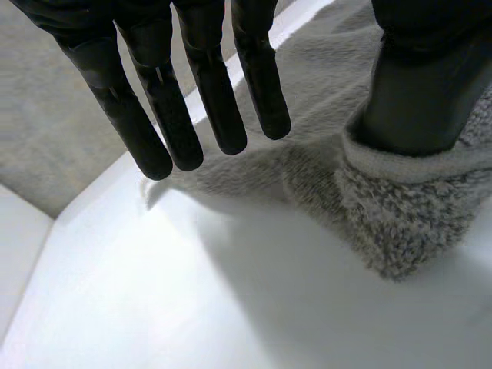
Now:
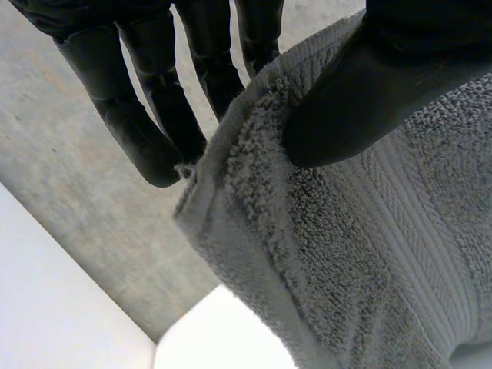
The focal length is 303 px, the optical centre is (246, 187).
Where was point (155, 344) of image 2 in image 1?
[53, 219]
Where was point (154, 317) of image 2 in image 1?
[48, 192]
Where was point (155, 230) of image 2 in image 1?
[28, 88]
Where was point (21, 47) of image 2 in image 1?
out of view
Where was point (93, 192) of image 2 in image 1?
out of view
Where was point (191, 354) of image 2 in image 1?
[83, 220]
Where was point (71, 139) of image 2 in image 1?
out of view
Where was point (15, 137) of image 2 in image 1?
out of view
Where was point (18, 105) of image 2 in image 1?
out of view
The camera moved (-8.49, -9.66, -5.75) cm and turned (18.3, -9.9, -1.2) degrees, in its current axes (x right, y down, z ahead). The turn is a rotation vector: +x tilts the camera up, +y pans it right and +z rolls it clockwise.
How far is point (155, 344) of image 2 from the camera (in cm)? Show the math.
Same point in image 1: (53, 219)
Lens distortion: small
With the camera's turn undone = (53, 219) rotated by (-18.3, 9.9, 1.2) degrees = (106, 312)
Disparity in x = 106 - 155 = -49 px
Pixels from centre = 106 - 246 = -140 px
Depth = (focal length · move right - pixels from centre · move ahead) / disparity = (303 · (-8.49) - (-140) · (-5.75)) / (-49) = (-2572.47 - 805) / (-49) = -3377.47 / (-49) = 68.9 cm
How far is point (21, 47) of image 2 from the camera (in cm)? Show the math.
Same point in image 1: out of view, so can't triangulate
Estimated depth ≈ 62.2 cm
